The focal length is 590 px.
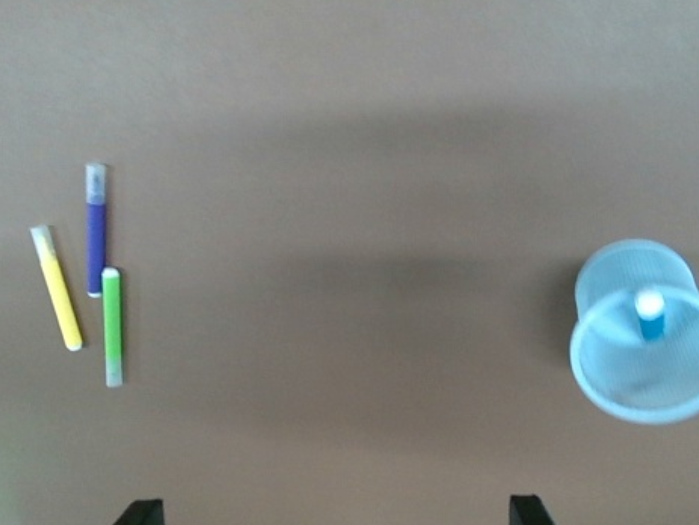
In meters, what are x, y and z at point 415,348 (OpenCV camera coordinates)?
(0.057, 0.074, 0.498)

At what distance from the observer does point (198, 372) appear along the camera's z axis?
1.921 ft

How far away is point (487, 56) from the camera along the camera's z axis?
0.41 meters

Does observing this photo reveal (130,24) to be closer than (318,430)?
Yes

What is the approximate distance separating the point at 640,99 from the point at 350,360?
0.31 meters

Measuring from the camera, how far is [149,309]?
0.58 metres

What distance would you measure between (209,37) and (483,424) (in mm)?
391

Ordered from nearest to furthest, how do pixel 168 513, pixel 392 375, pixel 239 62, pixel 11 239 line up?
pixel 239 62 → pixel 392 375 → pixel 11 239 → pixel 168 513

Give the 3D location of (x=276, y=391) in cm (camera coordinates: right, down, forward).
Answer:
(-7.0, 12.4, 56.1)

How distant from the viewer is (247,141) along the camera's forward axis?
0.49 m

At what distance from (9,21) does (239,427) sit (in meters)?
0.42

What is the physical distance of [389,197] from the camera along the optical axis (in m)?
0.47

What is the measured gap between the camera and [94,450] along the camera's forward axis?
0.68 meters

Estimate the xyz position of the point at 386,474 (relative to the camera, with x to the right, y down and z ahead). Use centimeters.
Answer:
(3.6, 20.3, 54.9)

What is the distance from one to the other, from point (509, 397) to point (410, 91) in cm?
25.9

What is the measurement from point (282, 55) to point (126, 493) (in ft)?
1.74

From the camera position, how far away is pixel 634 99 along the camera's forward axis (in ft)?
1.27

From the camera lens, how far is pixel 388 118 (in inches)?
17.55

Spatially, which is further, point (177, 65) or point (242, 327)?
point (242, 327)

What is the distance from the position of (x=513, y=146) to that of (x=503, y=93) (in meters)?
0.04

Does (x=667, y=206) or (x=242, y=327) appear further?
(x=242, y=327)

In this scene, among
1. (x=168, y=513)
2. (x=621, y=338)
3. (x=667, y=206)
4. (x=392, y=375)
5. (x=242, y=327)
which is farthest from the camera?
(x=168, y=513)

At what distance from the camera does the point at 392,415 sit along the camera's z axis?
0.53m
